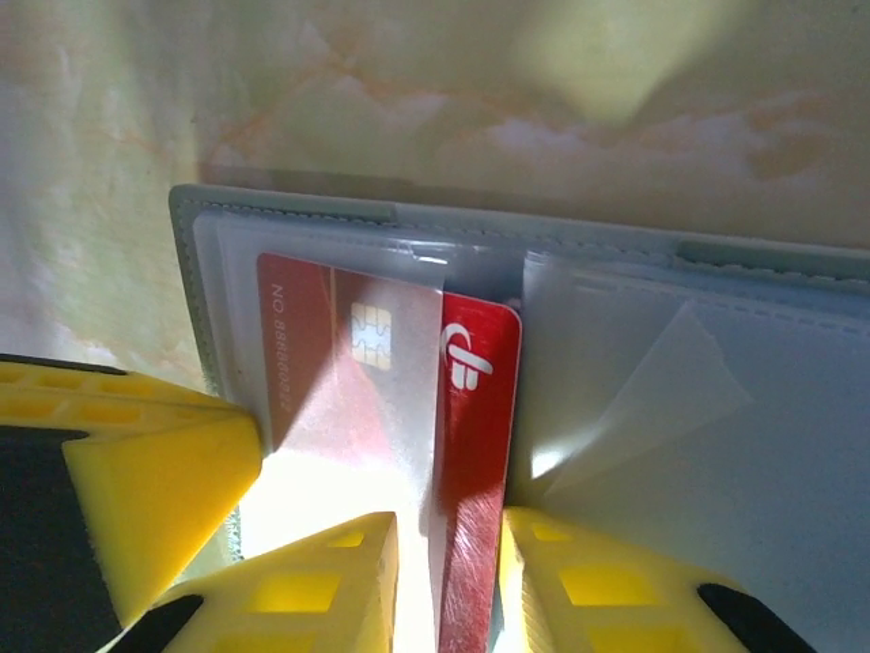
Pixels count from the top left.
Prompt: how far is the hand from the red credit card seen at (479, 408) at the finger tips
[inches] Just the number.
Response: 1.0

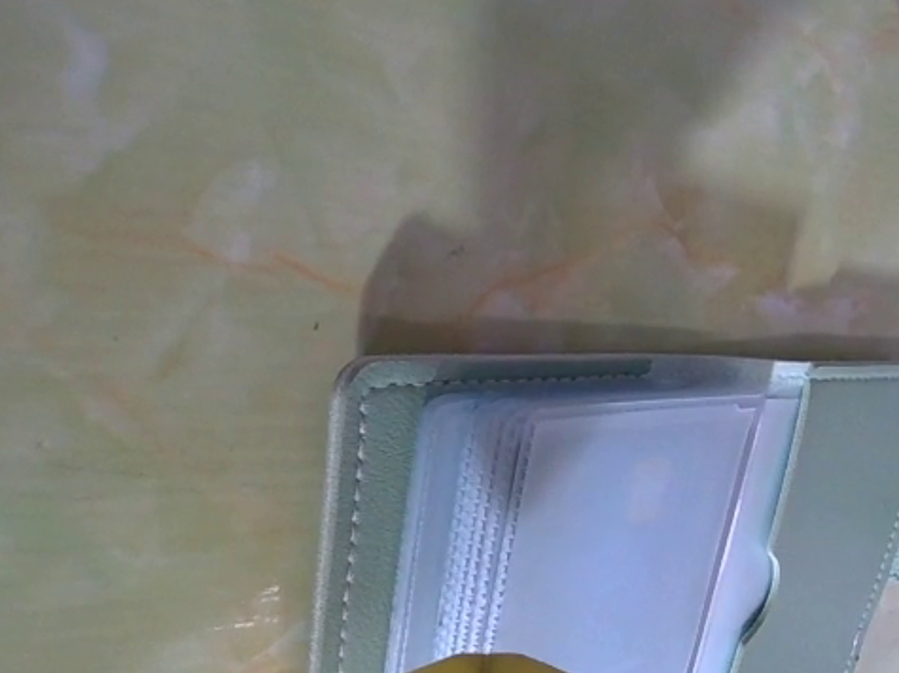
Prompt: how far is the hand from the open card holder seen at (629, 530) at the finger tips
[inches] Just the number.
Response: 1.4

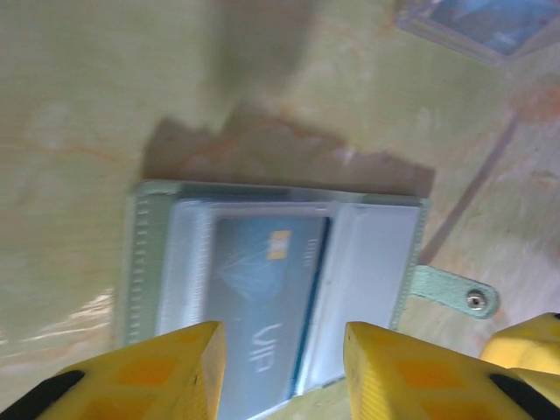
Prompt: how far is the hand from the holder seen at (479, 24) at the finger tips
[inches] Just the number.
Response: 6.4

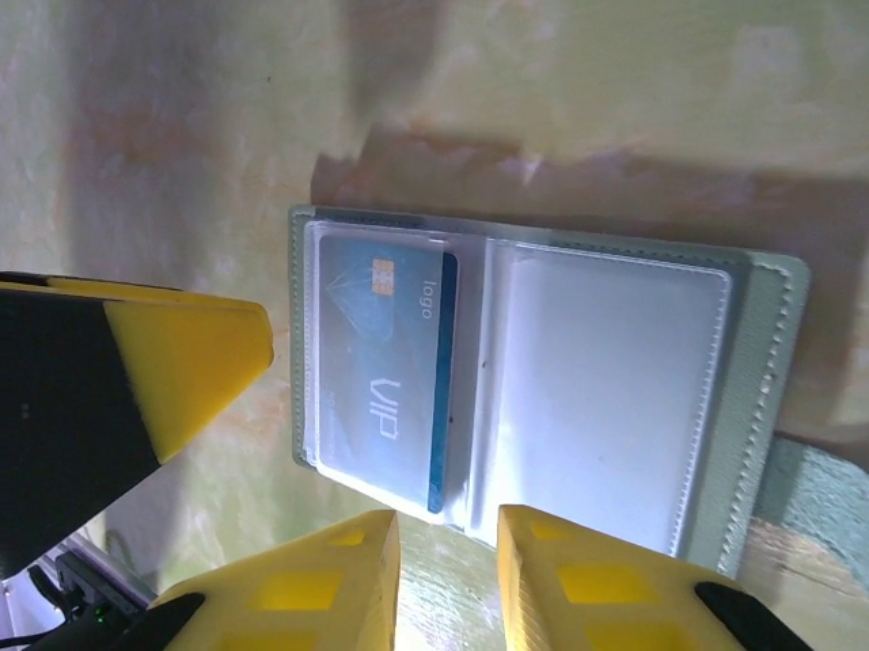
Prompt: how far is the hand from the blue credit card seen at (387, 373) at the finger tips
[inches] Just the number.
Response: 3.2

